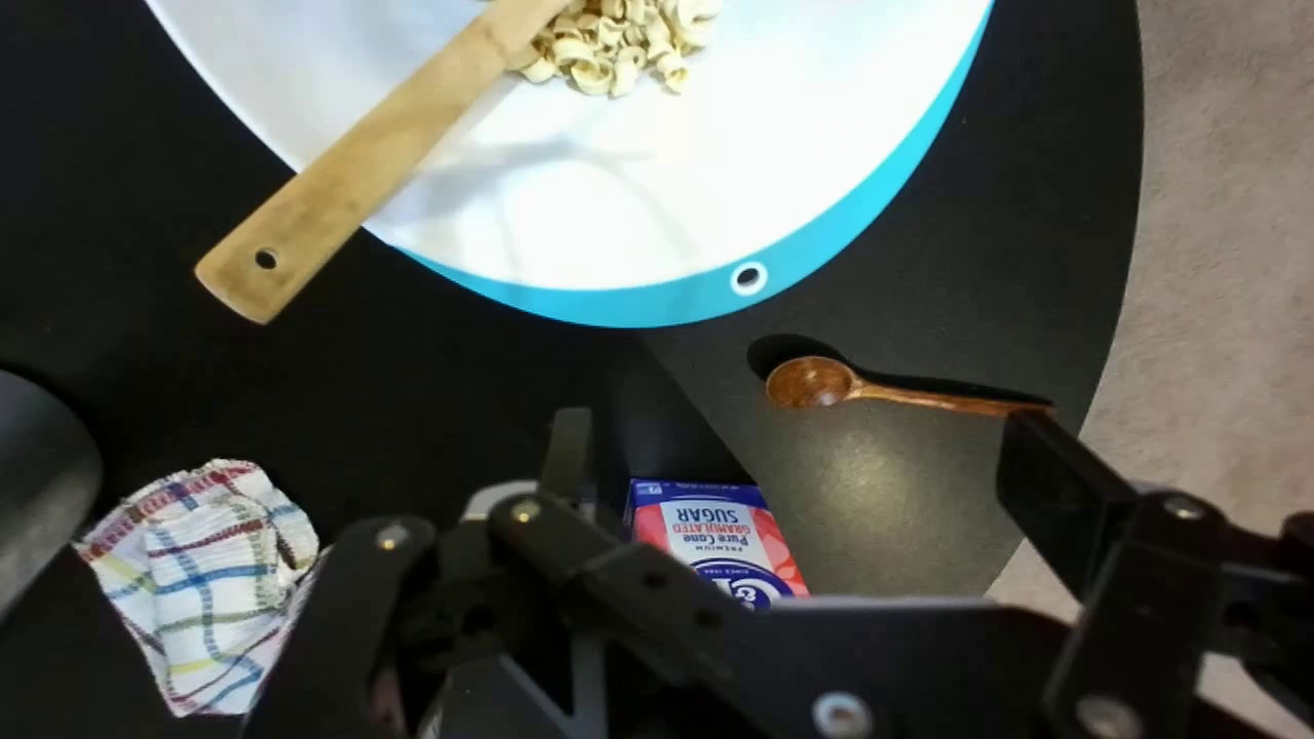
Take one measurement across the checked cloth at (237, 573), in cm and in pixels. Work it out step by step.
Real size ≈ 14.2 cm
Endpoints: (133, 636), (313, 529)
Size in the image = √((313 - 133)² + (636 - 529)²) = 209 px
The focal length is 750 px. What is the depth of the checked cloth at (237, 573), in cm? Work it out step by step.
Depth = focal length × real size / size in the image = 750 × 14.2 / 209 = 51.0 cm
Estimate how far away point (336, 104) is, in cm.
27.9
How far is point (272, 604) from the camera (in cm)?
49.7
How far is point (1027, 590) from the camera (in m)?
1.815
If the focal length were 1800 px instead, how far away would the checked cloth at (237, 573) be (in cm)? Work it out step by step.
Depth = focal length × real size / size in the image = 1800 × 14.2 / 209 = 122.3 cm
